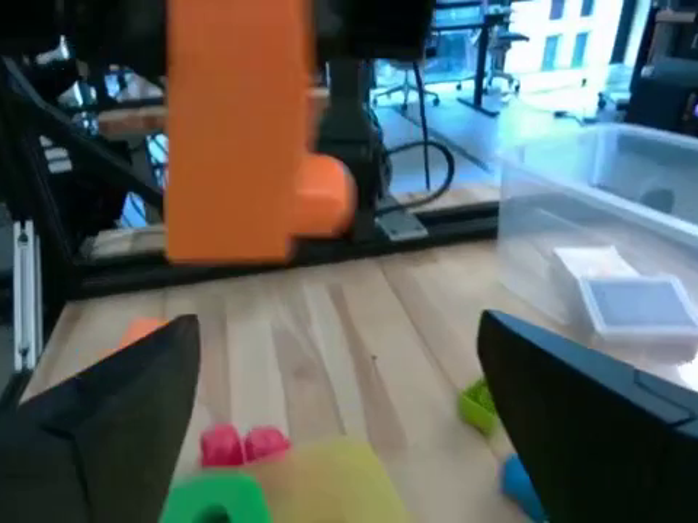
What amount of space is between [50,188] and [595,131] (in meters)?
0.603

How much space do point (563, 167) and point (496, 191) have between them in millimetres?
200

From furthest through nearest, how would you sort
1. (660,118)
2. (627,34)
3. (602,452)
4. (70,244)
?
(627,34)
(660,118)
(70,244)
(602,452)

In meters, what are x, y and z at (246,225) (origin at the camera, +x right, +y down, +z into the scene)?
(-0.026, -0.009, 0.118)

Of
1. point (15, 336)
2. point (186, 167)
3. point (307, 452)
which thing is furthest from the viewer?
point (15, 336)

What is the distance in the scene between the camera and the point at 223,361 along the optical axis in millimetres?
442

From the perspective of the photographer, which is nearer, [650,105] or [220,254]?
[220,254]

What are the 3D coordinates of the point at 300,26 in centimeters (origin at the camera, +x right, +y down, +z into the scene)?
(-1.1, -5.5, 10.9)

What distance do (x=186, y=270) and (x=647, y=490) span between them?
0.551 meters

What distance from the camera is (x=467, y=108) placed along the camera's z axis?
4514mm

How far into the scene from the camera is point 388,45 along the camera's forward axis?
0.670 ft

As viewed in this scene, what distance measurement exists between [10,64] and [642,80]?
3.642 metres

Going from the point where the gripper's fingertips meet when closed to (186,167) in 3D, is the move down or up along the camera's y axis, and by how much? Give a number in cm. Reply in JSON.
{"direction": "up", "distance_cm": 4.1}

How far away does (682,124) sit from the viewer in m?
3.089

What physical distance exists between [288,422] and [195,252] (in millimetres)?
295

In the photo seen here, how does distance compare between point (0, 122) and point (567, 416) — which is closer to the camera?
point (567, 416)

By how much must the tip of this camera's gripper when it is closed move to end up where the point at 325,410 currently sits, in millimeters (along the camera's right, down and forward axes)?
(-21, 104, 280)

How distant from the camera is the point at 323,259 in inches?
23.49

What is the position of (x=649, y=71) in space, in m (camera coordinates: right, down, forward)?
(1.924, -1.223, 3.207)

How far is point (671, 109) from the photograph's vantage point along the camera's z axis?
3.064m

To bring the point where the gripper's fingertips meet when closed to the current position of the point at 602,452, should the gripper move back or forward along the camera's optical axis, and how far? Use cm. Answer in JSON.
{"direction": "back", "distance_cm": 3.0}

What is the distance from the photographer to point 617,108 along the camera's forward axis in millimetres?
3773

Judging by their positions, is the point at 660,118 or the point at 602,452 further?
the point at 660,118

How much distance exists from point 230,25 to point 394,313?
0.422 meters

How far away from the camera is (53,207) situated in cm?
48.4

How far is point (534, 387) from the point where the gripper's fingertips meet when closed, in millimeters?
39

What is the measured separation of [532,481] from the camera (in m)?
0.098
